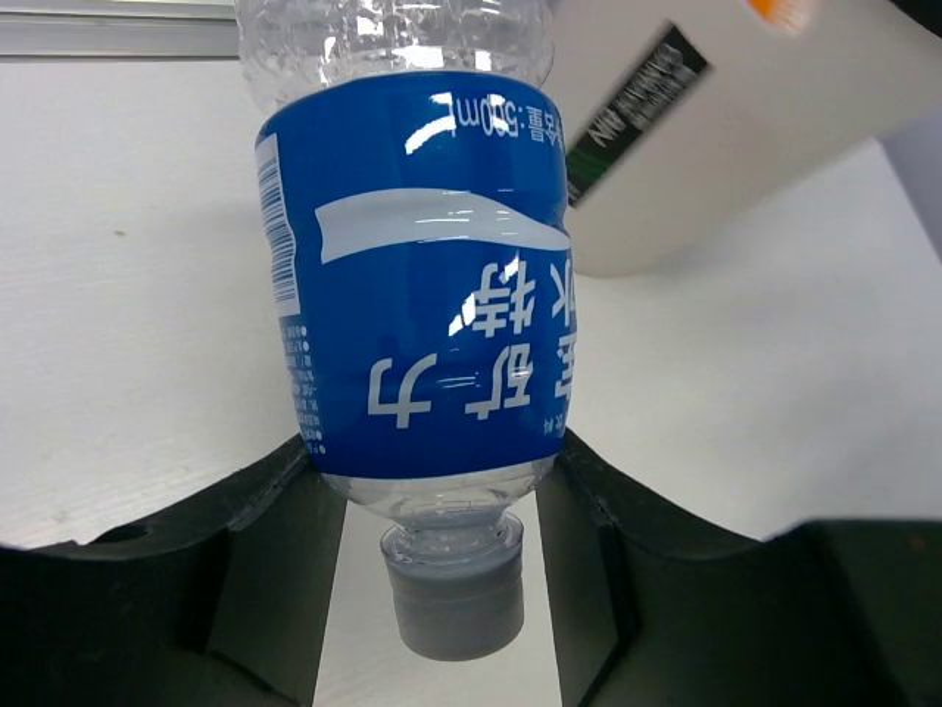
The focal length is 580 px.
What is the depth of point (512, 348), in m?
0.096
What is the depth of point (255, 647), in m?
0.084
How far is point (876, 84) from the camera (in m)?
0.229
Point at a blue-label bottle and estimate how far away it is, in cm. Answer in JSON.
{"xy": [420, 295], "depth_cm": 9.3}
